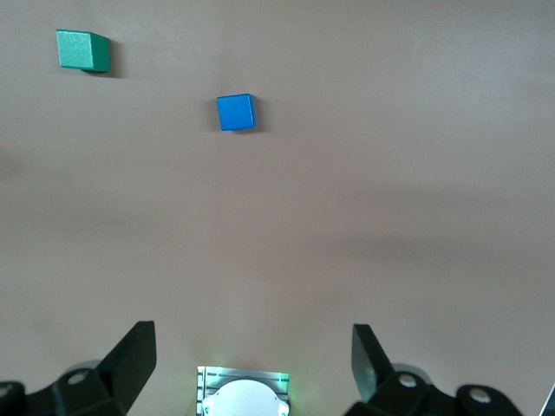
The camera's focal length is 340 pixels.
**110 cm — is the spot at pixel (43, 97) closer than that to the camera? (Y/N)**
Y

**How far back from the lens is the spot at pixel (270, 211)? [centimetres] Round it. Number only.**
60

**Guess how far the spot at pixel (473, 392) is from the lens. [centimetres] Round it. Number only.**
10

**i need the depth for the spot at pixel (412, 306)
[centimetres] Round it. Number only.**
66

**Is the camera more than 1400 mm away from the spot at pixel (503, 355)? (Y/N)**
N

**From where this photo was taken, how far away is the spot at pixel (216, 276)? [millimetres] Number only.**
634

